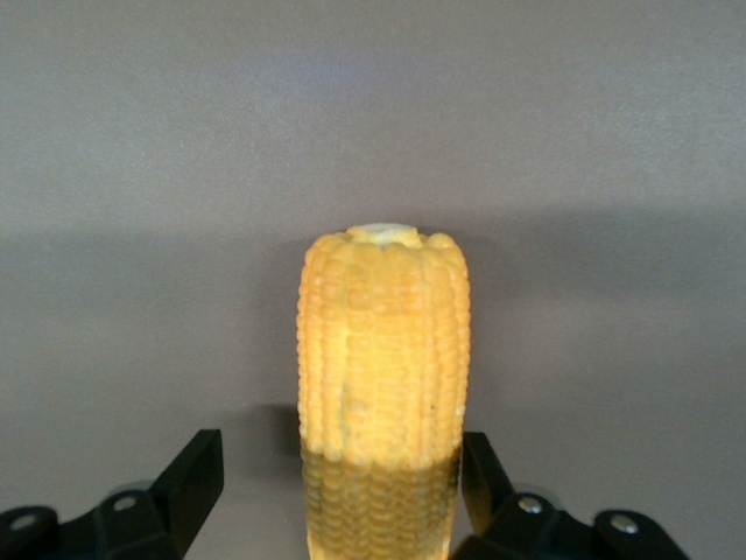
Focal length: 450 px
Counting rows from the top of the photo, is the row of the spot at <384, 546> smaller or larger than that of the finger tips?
larger
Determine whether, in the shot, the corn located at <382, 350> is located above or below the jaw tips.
above
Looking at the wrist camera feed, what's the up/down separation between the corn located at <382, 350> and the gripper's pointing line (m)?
0.048 metres up
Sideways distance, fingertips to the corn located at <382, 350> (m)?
0.012 metres right
